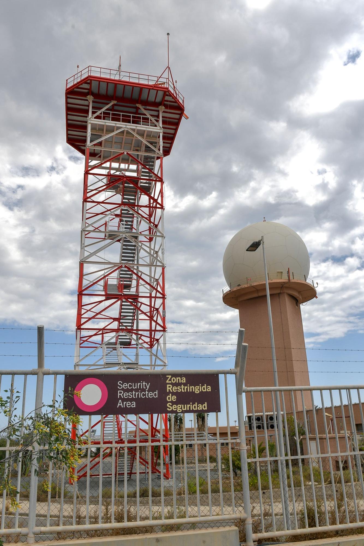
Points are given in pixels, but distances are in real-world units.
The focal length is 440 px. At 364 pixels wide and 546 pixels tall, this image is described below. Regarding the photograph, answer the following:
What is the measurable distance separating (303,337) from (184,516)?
1155 inches

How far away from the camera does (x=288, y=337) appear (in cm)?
3294

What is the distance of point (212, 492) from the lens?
13195mm

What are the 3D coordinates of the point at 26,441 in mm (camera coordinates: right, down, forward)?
(-1830, 1984, 5145)

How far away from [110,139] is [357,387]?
2182 centimetres

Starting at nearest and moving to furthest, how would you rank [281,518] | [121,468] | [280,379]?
[281,518] → [121,468] → [280,379]

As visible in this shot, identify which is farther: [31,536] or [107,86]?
[107,86]

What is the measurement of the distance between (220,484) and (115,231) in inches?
686

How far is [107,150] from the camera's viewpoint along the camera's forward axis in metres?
26.1

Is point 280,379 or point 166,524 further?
point 280,379

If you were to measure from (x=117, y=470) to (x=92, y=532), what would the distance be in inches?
35.8

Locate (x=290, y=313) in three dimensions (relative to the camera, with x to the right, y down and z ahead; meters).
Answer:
(8.40, 3.14, 33.88)

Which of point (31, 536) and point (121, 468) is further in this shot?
point (121, 468)

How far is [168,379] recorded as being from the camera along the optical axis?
6.42 metres

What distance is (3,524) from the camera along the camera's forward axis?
5.34 m

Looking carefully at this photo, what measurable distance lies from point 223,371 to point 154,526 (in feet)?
8.56

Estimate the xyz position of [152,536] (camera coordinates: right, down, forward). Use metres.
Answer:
(-0.38, 3.39, 5.62)

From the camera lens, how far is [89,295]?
21719mm

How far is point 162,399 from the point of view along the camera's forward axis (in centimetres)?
634

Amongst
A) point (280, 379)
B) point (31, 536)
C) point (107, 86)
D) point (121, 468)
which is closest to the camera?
point (31, 536)

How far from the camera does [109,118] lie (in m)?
25.4

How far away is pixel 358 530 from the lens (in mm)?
6762

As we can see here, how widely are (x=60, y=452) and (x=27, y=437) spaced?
46cm
